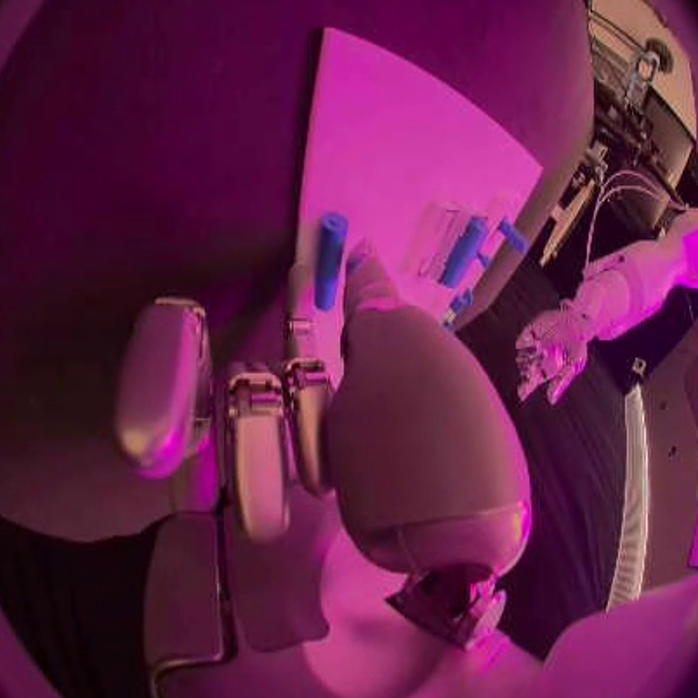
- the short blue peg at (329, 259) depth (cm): 12
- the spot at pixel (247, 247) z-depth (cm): 11
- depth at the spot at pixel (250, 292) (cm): 13
